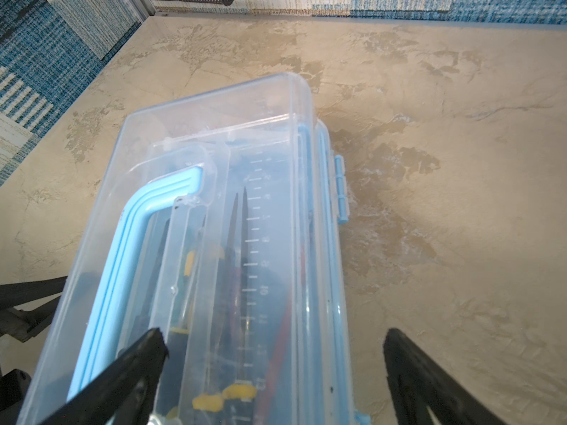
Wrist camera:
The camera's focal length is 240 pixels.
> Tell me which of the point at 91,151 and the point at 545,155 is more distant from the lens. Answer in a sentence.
Comparing the point at 91,151 with the point at 545,155, the object at greater depth is the point at 91,151.
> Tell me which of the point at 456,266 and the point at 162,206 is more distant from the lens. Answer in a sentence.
Comparing the point at 456,266 with the point at 162,206, the object at greater depth is the point at 456,266.
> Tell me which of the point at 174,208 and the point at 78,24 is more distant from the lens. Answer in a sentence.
Comparing the point at 174,208 with the point at 78,24, the object at greater depth is the point at 78,24.
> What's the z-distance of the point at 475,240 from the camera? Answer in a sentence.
In this image, the depth of the point at 475,240 is roughly 20.1cm.
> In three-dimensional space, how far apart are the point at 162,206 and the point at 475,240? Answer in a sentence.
The segment joining the point at 162,206 and the point at 475,240 has a length of 23.6cm.
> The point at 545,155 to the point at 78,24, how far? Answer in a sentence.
As the crow flies, the point at 545,155 to the point at 78,24 is 78.0cm.
